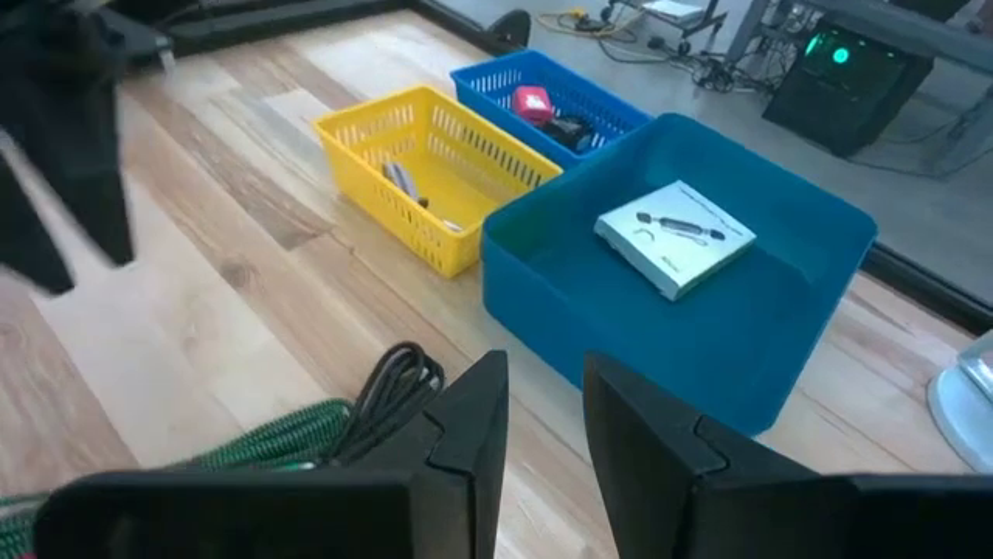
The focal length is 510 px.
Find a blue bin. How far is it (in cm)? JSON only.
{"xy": [719, 343], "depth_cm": 35.5}
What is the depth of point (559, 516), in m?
0.259
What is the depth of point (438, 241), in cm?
32.4
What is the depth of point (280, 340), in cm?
30.0
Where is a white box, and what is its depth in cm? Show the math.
Location: (671, 232)
Endpoints: (638, 199), (714, 269)
Apparent span = √((714 - 638)² + (269 - 199)²) = 103 px
Physical span ≈ 8.4 cm
Depth = focal length × physical span / apparent span = 510 × 8.4 / 103 = 41.6 cm
